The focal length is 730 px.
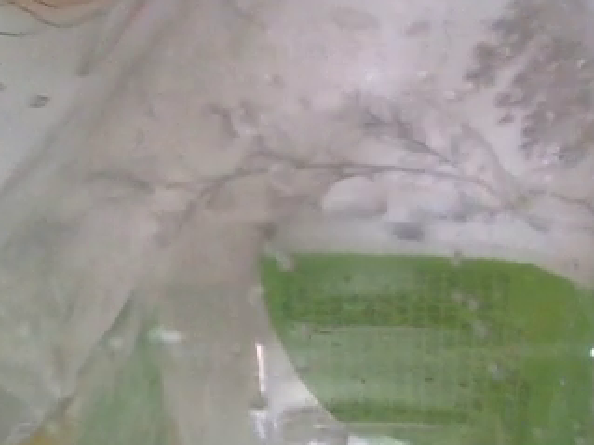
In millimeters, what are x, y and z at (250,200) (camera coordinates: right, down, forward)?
(-9, -5, 147)

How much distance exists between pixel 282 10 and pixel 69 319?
0.075 meters

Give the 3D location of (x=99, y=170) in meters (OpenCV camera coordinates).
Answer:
(-0.038, -0.010, 0.146)

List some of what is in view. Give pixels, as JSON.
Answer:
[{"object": "green label", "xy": [393, 330]}]

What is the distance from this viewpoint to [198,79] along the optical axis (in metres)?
0.139

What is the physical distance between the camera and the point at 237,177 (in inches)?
5.71

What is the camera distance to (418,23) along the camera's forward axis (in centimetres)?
13.2

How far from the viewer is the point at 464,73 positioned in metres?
0.133

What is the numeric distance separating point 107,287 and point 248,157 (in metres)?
0.038

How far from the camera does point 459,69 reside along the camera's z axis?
0.133 metres

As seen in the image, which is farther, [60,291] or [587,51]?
[60,291]

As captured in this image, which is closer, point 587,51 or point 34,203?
point 587,51

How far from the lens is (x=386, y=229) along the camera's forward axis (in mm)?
145

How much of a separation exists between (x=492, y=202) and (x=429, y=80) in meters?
0.027

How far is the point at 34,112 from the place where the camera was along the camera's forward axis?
145mm

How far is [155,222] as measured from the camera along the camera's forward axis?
146 millimetres
